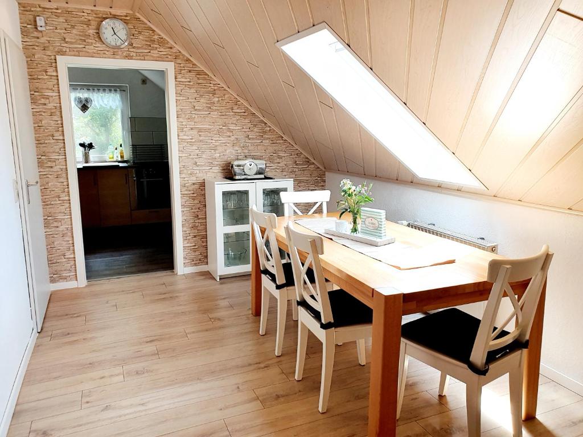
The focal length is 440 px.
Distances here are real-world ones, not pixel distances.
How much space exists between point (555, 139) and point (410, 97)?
743mm

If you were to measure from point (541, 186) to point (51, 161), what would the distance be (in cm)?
365

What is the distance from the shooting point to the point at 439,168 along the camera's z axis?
3.35 metres

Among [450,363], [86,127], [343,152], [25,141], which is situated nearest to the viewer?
[450,363]

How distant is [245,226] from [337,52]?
1861 millimetres

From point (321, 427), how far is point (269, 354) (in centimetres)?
75

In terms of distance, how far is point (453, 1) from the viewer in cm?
166

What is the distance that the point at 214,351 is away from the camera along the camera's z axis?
9.18 feet

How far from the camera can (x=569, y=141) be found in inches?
76.2

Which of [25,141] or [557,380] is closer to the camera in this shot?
[557,380]

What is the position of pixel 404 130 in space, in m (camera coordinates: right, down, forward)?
(0.85, -0.67, 3.34)

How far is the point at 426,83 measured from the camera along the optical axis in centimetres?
220

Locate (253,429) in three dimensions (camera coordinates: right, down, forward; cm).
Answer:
(-18, 98, 205)

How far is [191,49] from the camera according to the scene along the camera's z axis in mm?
3869

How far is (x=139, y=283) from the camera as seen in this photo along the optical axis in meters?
4.08

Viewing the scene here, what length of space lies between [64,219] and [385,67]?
304 centimetres

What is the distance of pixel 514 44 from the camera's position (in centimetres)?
168

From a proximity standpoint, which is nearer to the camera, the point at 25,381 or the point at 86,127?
the point at 25,381

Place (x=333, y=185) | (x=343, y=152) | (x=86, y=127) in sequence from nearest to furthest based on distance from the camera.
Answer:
(x=343, y=152)
(x=333, y=185)
(x=86, y=127)

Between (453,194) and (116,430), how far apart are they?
2473 mm

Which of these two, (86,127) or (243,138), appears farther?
(86,127)

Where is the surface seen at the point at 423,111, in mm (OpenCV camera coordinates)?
(727, -587, 2438)

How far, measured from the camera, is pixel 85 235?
5938 millimetres
